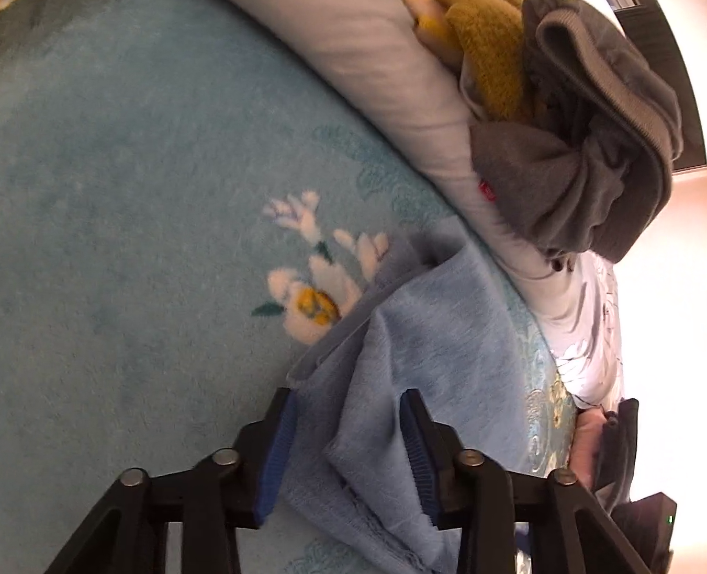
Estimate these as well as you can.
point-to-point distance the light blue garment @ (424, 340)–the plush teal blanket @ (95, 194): 6.7 in
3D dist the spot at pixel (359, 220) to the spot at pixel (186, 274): 4.1 in
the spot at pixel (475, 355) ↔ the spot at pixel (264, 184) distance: 5.9 in
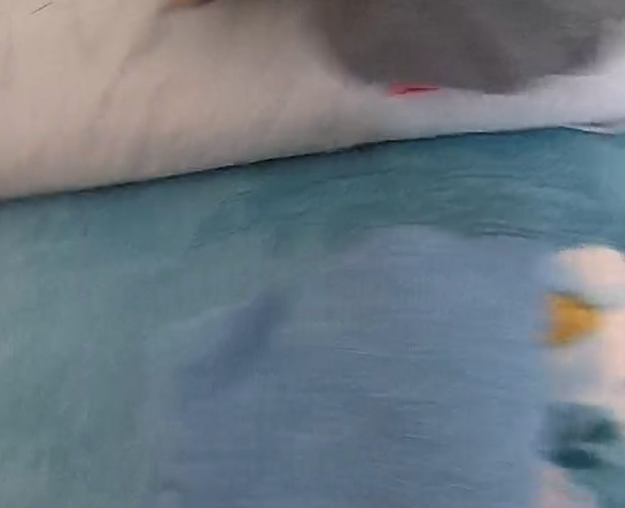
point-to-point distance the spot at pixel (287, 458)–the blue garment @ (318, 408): 0.9 in
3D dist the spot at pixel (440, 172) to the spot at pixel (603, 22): 3.6 in
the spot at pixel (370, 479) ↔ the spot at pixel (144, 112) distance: 7.0 in
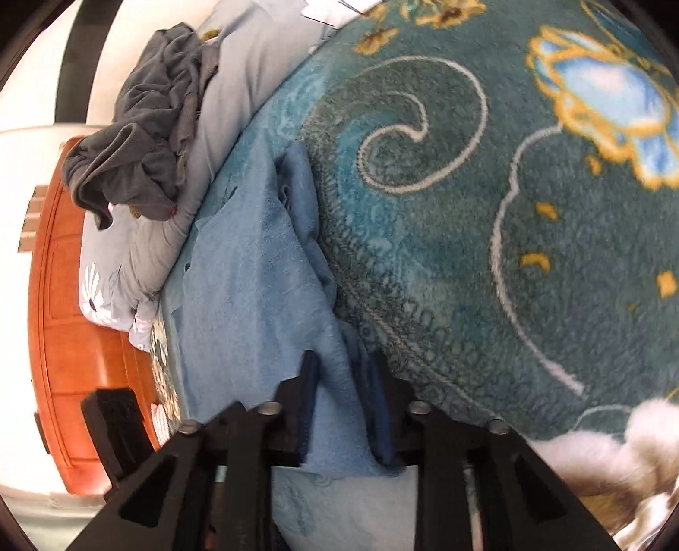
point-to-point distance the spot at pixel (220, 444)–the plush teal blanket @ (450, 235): 4.2 in
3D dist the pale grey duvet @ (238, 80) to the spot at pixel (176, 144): 3.9 in
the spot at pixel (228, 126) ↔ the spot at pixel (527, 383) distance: 11.0 in
